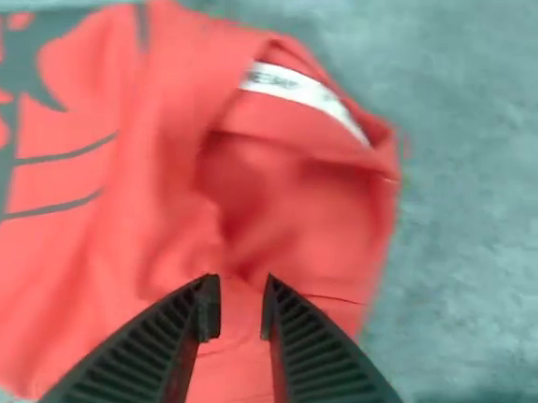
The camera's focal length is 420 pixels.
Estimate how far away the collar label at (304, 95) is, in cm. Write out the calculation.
Physical span ≈ 4.2 cm
Edges: (249, 70), (353, 118)
Span in pixels = √((353 - 249)² + (118 - 70)²) = 115 px
Depth = focal length · physical span / span in pixels = 420 · 4.2 / 115 = 15.3 cm
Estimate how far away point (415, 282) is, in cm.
18.3
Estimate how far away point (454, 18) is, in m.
0.158
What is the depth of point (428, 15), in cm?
15.8
